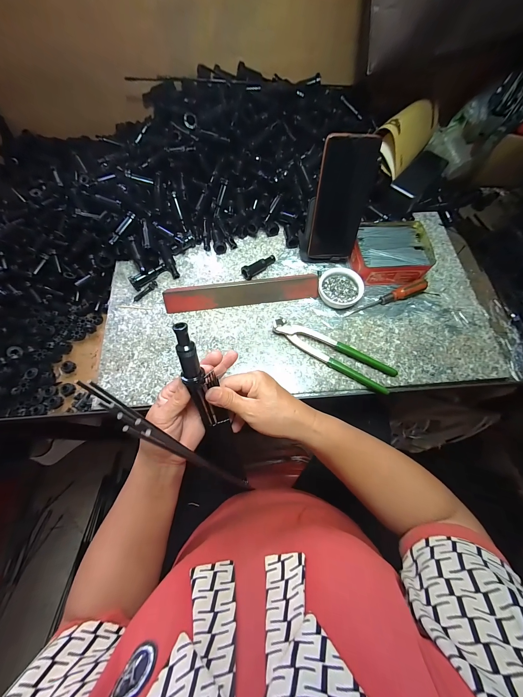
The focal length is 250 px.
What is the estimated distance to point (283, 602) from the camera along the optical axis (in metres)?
0.212

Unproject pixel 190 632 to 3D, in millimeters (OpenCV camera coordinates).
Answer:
(-55, 220, 194)

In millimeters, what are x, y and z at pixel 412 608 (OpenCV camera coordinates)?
(119, 205, 197)

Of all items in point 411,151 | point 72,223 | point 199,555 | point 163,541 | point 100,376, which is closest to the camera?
point 199,555

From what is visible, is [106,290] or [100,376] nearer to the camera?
[100,376]

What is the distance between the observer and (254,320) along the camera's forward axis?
1.391ft

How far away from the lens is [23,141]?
0.546 m

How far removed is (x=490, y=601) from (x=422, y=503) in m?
0.076

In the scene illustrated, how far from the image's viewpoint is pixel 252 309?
1.419ft

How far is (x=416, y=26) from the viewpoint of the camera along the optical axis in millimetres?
372

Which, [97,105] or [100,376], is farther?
[97,105]

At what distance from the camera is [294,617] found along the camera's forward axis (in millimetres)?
197

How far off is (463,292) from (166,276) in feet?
1.764

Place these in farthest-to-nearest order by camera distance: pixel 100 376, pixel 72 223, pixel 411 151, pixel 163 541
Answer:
pixel 411 151, pixel 72 223, pixel 100 376, pixel 163 541

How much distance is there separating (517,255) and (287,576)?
0.664 m

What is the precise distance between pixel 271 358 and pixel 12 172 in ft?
2.118

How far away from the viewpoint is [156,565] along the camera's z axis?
0.298m

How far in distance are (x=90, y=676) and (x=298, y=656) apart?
6.97 inches

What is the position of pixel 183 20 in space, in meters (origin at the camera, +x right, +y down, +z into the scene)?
(-0.134, -0.563, 0.429)

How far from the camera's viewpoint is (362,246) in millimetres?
440

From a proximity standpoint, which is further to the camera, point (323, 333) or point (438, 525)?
point (323, 333)

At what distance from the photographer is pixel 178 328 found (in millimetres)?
224

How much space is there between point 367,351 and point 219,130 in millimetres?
490
